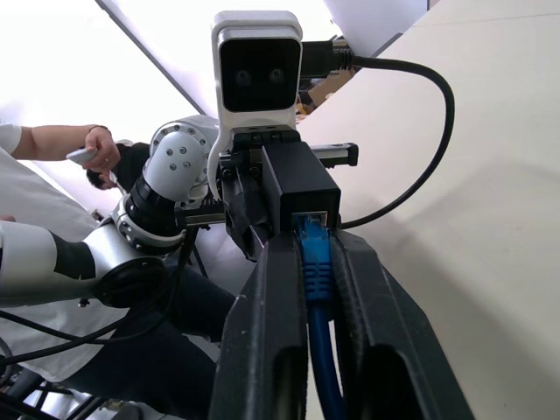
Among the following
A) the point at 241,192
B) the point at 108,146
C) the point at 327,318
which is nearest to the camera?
the point at 327,318

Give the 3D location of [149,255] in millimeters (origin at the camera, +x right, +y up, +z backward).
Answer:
(-114, -42, -310)

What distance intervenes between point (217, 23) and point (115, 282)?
0.234 metres

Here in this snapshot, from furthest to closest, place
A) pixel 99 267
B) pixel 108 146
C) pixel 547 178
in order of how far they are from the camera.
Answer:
pixel 108 146, pixel 99 267, pixel 547 178

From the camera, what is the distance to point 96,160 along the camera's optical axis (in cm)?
82.9

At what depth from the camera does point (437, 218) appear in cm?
27.0

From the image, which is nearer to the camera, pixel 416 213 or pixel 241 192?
pixel 241 192

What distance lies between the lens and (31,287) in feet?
0.884

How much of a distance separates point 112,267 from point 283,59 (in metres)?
0.233

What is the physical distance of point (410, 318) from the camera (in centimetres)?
6.3

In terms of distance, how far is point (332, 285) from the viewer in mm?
79

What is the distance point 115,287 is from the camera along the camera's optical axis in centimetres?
30.3

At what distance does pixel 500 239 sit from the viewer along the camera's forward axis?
222 millimetres

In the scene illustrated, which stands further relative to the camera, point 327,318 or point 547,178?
point 547,178

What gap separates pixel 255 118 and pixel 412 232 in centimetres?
16.6

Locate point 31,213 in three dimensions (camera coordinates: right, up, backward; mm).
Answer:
(-496, -7, -694)

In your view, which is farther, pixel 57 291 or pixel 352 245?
pixel 57 291

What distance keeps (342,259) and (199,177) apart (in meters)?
0.227

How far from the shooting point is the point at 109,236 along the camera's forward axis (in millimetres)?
315

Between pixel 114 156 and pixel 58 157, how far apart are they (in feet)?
0.560

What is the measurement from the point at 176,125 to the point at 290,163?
0.179m

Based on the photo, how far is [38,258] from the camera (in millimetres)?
271

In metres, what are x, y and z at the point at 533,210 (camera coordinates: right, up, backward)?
(0.167, 0.000, -0.220)
